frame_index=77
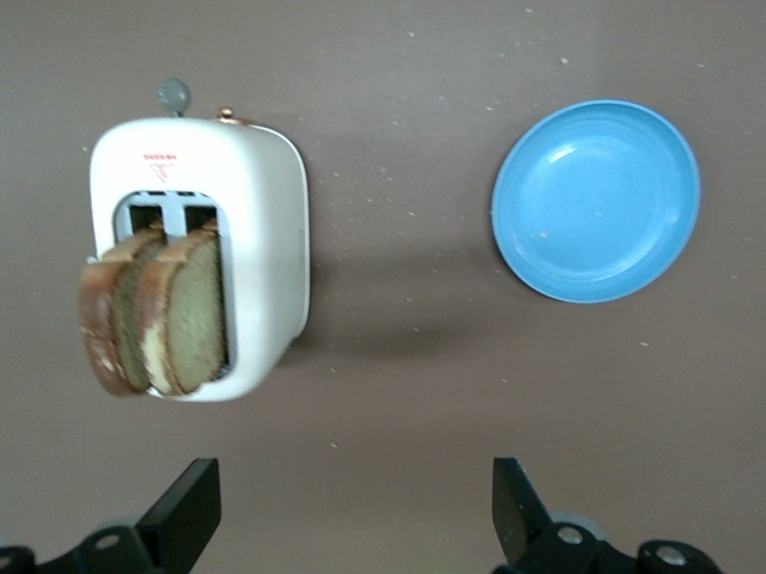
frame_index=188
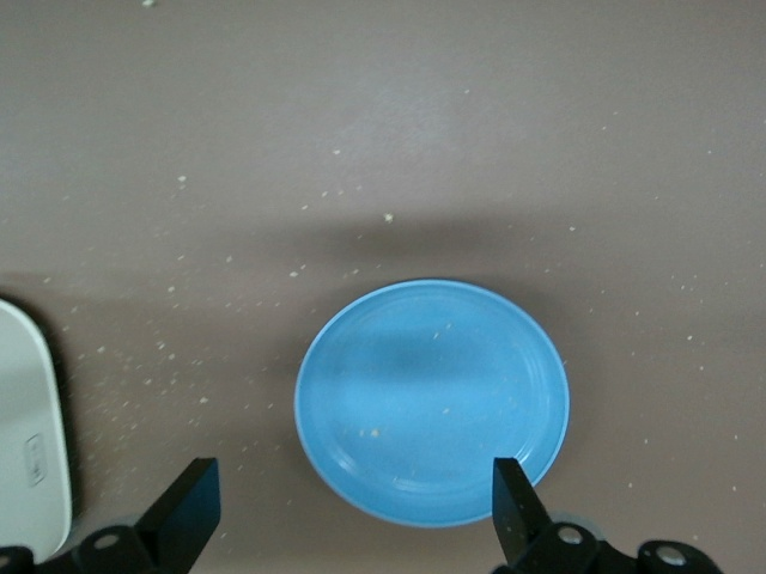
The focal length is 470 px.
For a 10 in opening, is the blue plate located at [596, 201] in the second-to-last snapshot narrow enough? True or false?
true
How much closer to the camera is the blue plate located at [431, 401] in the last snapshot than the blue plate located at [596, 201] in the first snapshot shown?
4.5 in
